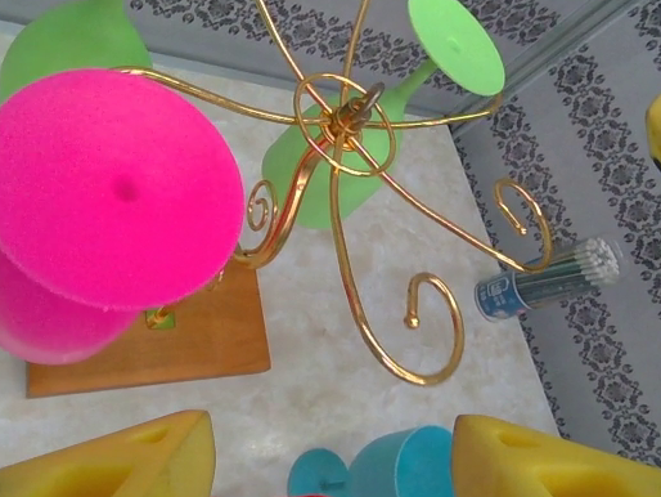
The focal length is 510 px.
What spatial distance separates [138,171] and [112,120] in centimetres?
1.7

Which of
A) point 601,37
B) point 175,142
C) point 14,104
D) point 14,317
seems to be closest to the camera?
point 14,104

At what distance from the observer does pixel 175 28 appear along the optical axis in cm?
60.5

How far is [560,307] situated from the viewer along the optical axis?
0.83 metres

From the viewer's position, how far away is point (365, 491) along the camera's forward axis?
394 millimetres

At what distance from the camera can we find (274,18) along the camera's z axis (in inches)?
24.90

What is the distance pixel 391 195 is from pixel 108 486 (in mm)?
695

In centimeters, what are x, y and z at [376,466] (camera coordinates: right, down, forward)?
(3.6, 16.9, 39.0)

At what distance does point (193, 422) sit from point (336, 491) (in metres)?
0.48

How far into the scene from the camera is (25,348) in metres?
0.24

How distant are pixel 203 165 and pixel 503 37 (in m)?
0.76

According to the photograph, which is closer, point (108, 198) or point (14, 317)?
point (108, 198)

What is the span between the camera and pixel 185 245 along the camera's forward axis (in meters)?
0.15

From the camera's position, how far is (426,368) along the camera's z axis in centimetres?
65.2

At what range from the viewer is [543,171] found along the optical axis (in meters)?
0.85

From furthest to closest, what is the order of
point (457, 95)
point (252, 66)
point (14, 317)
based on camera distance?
point (457, 95), point (252, 66), point (14, 317)

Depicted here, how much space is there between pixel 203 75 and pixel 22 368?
0.40 m

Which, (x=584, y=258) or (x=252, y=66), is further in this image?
(x=252, y=66)

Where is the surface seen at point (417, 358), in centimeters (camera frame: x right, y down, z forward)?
(11.2, 14.1, 65.0)

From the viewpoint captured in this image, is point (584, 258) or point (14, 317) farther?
point (584, 258)

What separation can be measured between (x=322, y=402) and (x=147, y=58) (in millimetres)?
399

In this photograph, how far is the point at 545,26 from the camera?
785 mm

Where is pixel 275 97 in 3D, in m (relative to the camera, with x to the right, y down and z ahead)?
(-0.074, -0.206, 0.691)
